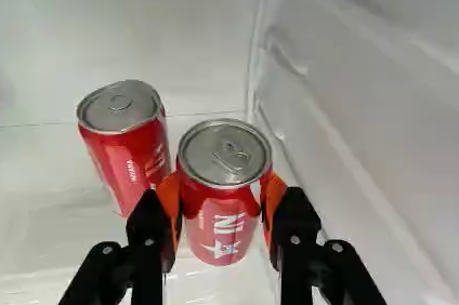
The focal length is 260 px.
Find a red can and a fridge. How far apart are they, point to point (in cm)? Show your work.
Red can: at (121, 121), depth ≈ 15.8 cm
Fridge: at (362, 11), depth ≈ 16.3 cm
Difference in the image plane ≈ 16.6 cm
Depth difference = 16.3 - 15.8 = 0.5 cm
Distance = √(difference in the image plane² + depth difference²) = √(16.6² + 0.5²) = 16.6 cm
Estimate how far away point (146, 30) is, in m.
0.274
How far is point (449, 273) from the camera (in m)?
0.121
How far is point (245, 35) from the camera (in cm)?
30.4
